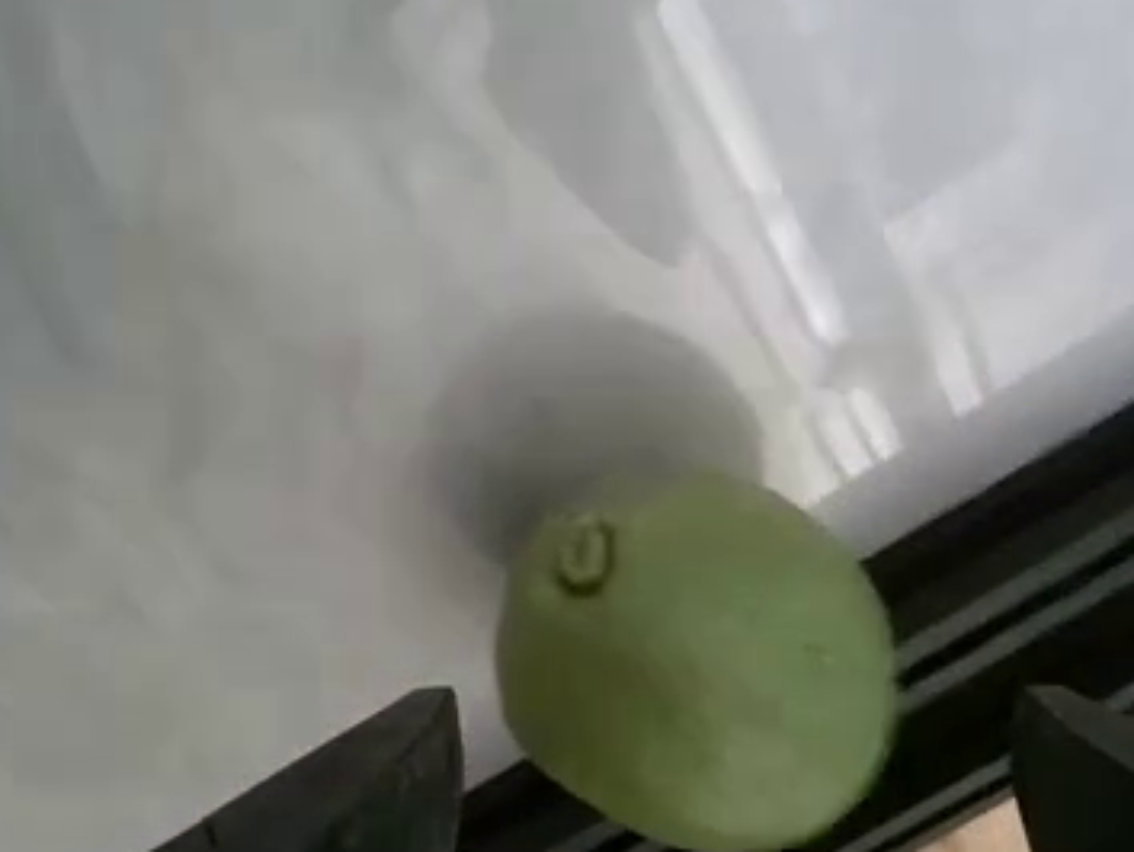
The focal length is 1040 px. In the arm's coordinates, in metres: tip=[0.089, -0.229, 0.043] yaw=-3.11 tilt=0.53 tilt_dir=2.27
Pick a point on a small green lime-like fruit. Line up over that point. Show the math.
Small green lime-like fruit: at (693, 658)
Where the gripper would land: (682, 629)
Gap right in the picture ≈ 0.001 m
Gap up in the picture ≈ -0.002 m
Picture right, in the arm's axes = (cos(yaw), sin(yaw)) = (cos(-3.11), sin(-3.11)) = (-1.000, -0.032)
Picture up, in the arm's axes = (-sin(yaw), cos(yaw)) = (0.032, -1.000)
Move = gap right * picture right + gap up * picture up = 0.001 * (-1.000, -0.032) + (-0.002) * (0.032, -1.000) = (-0.001, 0.002) m
New position = tip + move = (0.089, -0.229) + (-0.001, 0.002) = (0.088, -0.227) m
Distance to move = sqrt((-0.001)^2 + 0.002^2) = 0.002 m
Already lined up (within 0.02 m)? 0.002 < 0.02, so yes
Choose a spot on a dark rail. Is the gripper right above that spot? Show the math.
Dark rail: at (1109, 507)
Where the gripper would land: (682, 629)
Gap right in the picture ≈ 0.095 m
Gap up in the picture ≈ -0.033 m (as if seen from straight overhead; perspective puts the point's pixel above the landing spot)
Picture right, in the arm's axes = (cos(yaw), sin(yaw)) = (cos(-3.11), sin(-3.11)) = (-1.000, -0.032)
Picture up, in the arm's axes = (-sin(yaw), cos(yaw)) = (0.032, -1.000)
Move = gap right * picture right + gap up * picture up = 0.095 * (-1.000, -0.032) + (-0.033) * (0.032, -1.000) = (-0.096, 0.030) m
New position = tip + move = (0.089, -0.229) + (-0.096, 0.030) = (-0.007, -0.199) m
Distance to move = sqrt((-0.096)^2 + 0.030^2) = 0.101 m
Lined up (within 0.02 m)? 0.101 >= 0.02, so no
